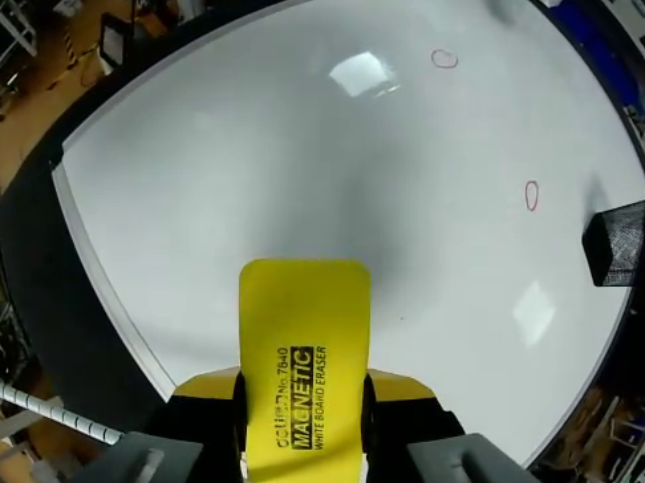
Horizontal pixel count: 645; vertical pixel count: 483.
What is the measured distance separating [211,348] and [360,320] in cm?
12.7

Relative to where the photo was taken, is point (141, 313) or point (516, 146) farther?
point (516, 146)

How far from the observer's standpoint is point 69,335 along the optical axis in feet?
0.510

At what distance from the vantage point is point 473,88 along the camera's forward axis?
0.737ft

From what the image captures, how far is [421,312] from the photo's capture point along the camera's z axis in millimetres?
189

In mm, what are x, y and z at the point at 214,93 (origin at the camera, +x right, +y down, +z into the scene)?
(-87, -123, 195)

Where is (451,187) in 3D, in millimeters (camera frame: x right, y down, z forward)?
(104, -43, 204)

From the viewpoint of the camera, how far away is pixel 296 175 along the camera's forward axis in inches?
7.56

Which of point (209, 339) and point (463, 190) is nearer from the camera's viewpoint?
point (209, 339)

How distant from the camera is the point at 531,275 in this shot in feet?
0.669

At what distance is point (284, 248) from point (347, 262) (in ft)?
0.315

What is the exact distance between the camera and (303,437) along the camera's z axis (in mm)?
82

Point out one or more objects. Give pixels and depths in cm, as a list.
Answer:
- eraser (304, 353): 8.8 cm

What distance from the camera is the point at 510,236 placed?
0.675 ft

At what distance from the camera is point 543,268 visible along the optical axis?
8.14 inches

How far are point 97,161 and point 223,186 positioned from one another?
12.8 cm

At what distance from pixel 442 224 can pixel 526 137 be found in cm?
16.4

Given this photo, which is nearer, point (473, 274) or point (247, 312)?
point (247, 312)
